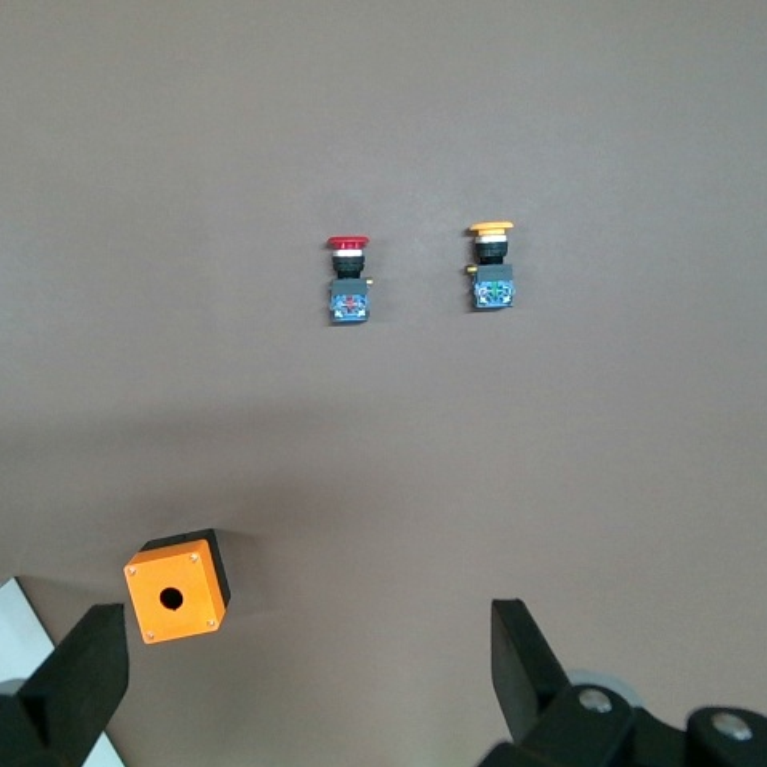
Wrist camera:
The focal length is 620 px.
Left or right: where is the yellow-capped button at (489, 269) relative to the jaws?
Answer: right
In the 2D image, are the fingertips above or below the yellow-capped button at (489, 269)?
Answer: below
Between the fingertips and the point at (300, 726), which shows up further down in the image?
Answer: the point at (300, 726)
